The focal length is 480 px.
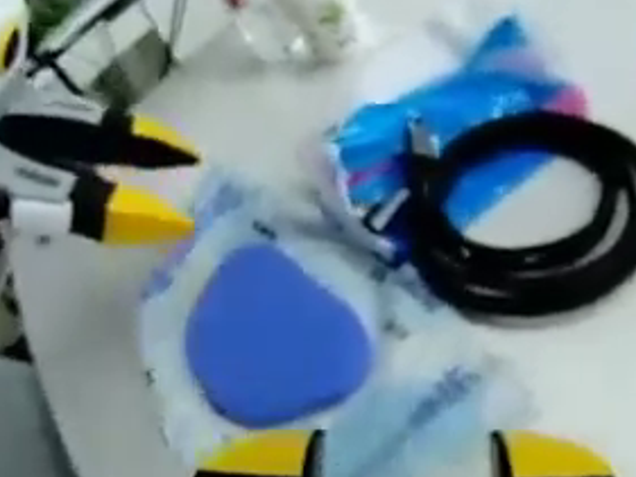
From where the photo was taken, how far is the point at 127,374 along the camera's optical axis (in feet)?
0.84

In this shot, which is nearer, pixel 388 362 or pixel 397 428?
pixel 397 428

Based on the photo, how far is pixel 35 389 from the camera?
306 millimetres

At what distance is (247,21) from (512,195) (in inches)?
12.31

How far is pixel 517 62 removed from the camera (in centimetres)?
21.8

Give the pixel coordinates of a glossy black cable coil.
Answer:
(535, 213)

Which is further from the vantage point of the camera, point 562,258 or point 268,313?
point 268,313

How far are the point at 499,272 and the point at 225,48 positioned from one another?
49.7 centimetres

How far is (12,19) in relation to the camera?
0.18 metres

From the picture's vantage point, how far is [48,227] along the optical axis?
0.21 metres

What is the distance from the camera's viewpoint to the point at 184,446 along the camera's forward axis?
0.20 meters

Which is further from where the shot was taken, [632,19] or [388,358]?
[632,19]

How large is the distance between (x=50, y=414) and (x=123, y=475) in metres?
0.12

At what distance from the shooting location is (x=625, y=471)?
4.42 inches

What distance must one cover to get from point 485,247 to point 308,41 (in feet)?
0.84

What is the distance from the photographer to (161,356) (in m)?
0.25

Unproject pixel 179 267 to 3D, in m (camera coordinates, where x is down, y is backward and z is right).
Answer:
(0.018, -0.286, -0.085)

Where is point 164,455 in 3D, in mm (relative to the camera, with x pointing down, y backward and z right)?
(103, -206, -77)
